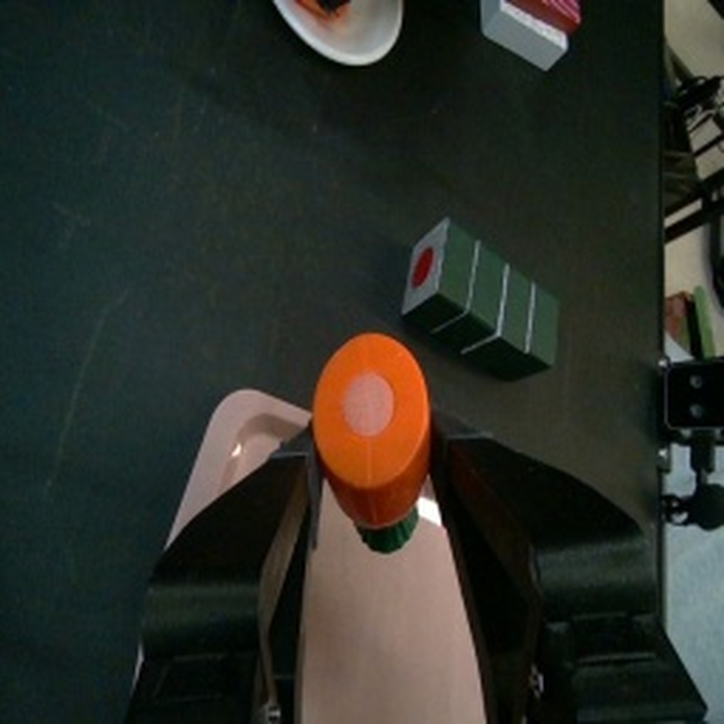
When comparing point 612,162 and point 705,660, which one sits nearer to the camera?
point 612,162

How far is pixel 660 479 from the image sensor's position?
37.9 centimetres

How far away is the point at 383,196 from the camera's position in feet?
0.947

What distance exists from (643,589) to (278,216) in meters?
0.225

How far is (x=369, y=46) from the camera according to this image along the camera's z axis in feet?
0.969

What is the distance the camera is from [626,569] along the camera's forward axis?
0.235 ft

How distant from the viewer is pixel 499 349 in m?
0.271

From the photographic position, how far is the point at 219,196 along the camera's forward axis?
241 millimetres

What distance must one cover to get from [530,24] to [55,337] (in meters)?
0.382

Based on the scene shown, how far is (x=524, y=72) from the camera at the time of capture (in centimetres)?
37.9

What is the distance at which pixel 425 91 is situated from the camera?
1.051 feet

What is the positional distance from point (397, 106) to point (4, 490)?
0.275m

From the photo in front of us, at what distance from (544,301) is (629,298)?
0.173 meters

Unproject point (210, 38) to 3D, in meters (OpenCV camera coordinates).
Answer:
(-0.088, -0.141, 0.253)

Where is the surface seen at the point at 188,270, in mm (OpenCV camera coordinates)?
(-90, -37, 228)

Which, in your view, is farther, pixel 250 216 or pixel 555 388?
pixel 555 388

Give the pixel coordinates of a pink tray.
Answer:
[236,468]
